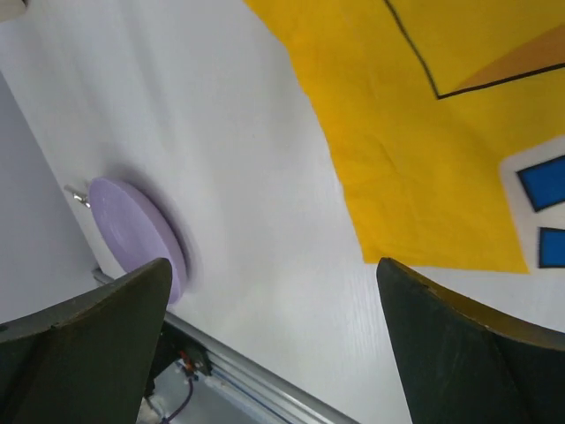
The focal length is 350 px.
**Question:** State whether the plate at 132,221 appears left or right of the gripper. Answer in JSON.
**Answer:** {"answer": "left"}

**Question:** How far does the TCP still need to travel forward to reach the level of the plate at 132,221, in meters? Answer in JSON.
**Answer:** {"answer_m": 0.233}

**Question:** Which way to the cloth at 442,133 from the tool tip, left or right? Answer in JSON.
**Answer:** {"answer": "right"}

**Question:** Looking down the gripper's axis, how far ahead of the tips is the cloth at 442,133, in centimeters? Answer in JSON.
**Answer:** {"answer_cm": 6.5}

